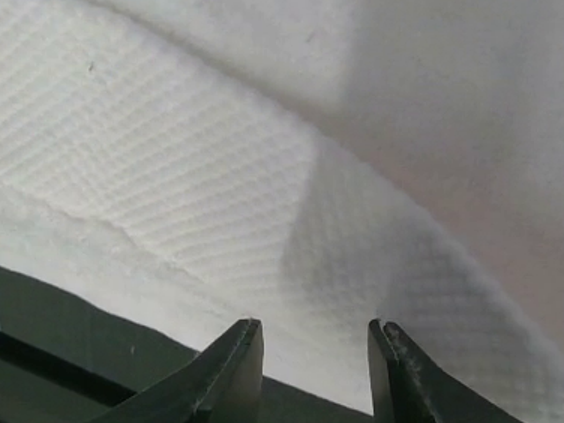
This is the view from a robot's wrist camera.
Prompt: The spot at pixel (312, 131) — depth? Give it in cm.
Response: Around 15.1 cm.

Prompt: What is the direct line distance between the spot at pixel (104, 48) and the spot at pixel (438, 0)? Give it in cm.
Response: I get 8.9 cm.

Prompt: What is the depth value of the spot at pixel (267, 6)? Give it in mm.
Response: Maybe 143 mm.

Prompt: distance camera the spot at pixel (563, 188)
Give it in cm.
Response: Maybe 13.8 cm.

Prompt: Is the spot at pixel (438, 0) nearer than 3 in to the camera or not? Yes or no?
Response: No

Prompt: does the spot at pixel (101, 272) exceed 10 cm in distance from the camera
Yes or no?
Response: Yes

